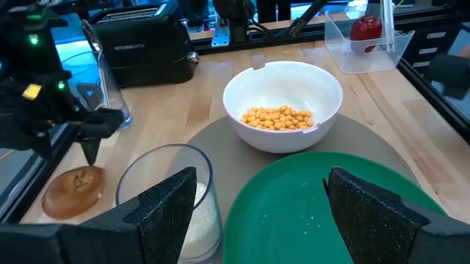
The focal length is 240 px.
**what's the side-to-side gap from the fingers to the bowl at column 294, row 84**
right: 9.4 centimeters

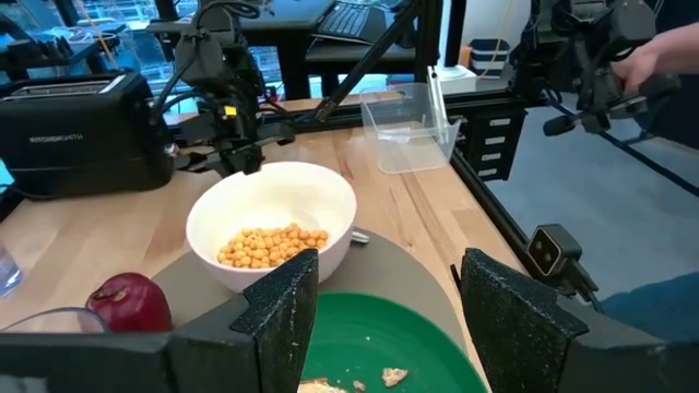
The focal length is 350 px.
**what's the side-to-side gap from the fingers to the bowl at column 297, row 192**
left: 8.3 centimeters

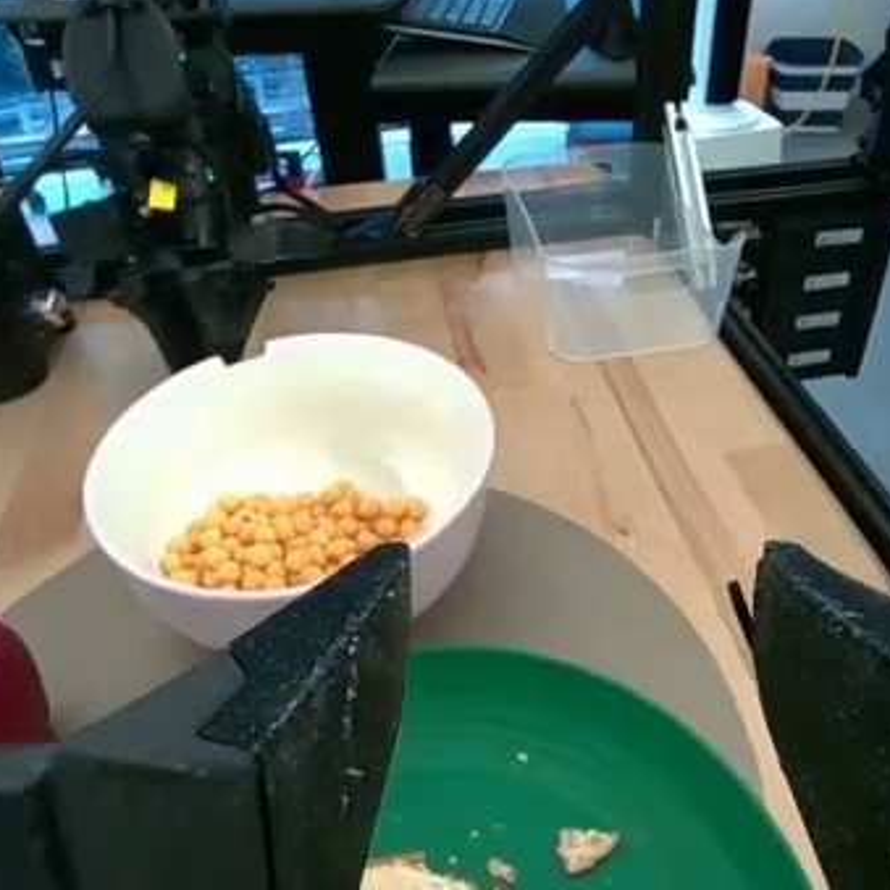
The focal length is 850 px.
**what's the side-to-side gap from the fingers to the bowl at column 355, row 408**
left: 8.6 centimeters

